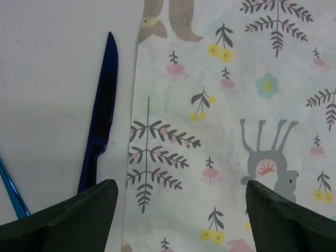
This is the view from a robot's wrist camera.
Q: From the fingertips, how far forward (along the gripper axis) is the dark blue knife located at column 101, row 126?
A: Only counting the approach direction, the dark blue knife located at column 101, row 126 is forward of the fingertip plane by 9.9 cm.
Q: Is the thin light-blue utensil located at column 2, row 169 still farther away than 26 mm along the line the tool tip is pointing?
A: Yes.
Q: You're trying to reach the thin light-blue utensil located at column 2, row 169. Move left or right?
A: With the gripper as reference, the thin light-blue utensil located at column 2, row 169 sits to the left.
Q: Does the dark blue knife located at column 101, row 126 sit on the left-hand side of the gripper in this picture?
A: Yes.
